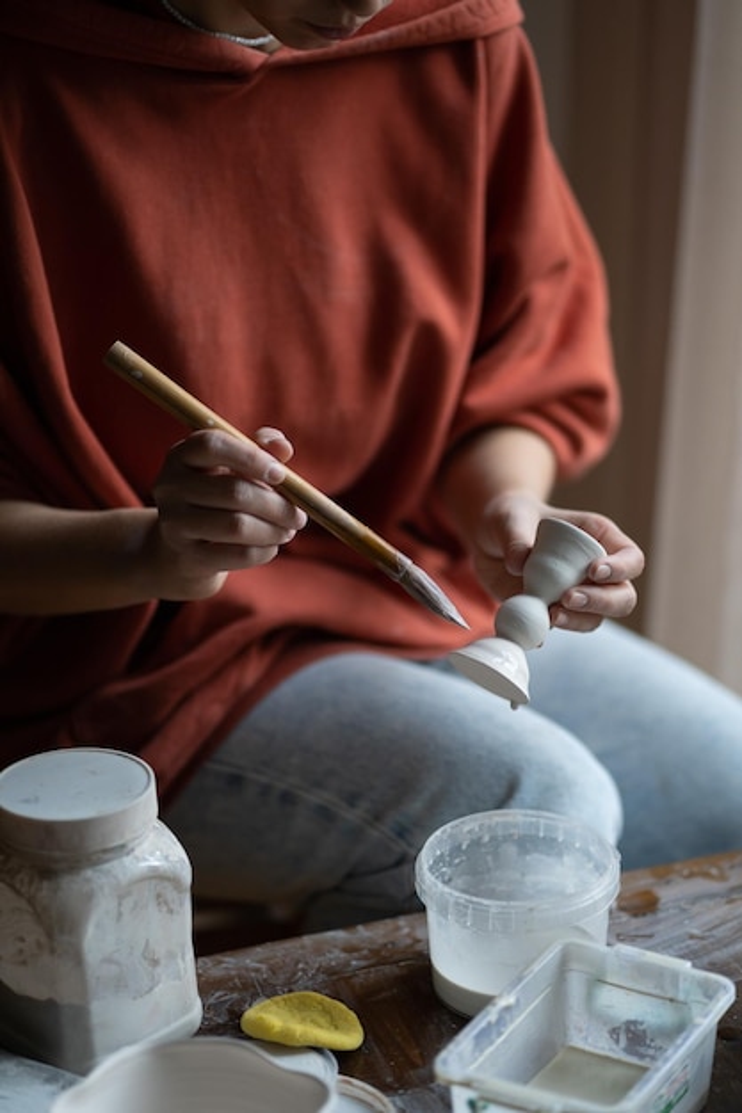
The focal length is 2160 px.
### width of the plastic container seen at (509,896)?
0.12 metres.

### How long is the yellow clay lump physically?
0.07 metres.

### Determine the length of the paintbrush.
0.26 metres.

